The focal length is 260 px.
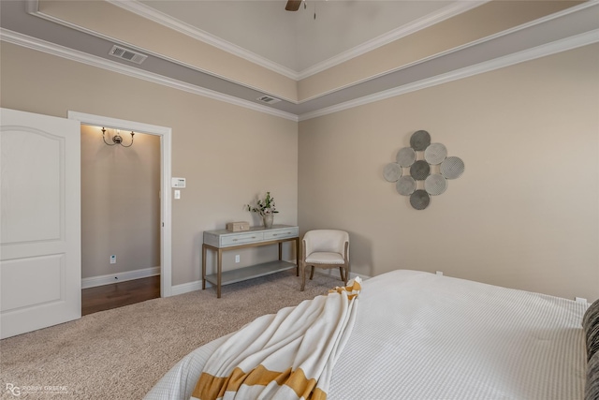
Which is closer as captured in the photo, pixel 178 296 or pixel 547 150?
pixel 547 150

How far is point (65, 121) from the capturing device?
2578 millimetres

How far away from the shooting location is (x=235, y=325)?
2580 millimetres

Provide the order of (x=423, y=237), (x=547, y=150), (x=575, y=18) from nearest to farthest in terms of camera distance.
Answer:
(x=575, y=18) → (x=547, y=150) → (x=423, y=237)

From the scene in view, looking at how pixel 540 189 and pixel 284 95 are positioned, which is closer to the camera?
pixel 540 189

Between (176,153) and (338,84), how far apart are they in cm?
229

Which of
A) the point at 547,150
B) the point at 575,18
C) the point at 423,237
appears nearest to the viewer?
the point at 575,18

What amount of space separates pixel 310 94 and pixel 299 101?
0.24m

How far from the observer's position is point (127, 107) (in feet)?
9.87

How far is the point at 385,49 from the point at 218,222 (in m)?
3.08

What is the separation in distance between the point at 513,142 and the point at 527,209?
677 mm

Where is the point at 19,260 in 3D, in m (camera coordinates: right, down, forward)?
(-2.52, 0.55, 2.35)

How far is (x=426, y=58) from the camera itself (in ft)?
8.86

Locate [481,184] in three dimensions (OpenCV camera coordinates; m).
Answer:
(1.97, -0.17, 2.84)

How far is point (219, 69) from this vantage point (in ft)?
10.3

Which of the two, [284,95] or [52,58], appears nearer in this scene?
[52,58]

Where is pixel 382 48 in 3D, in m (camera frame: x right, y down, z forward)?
(0.96, -1.77, 3.05)

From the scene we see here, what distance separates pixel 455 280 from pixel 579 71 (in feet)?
7.21

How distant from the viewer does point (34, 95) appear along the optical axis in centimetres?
251

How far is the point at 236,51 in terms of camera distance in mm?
3262

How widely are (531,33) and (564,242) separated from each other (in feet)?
6.18

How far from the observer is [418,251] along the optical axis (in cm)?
330

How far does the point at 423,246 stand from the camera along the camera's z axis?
3.27 metres
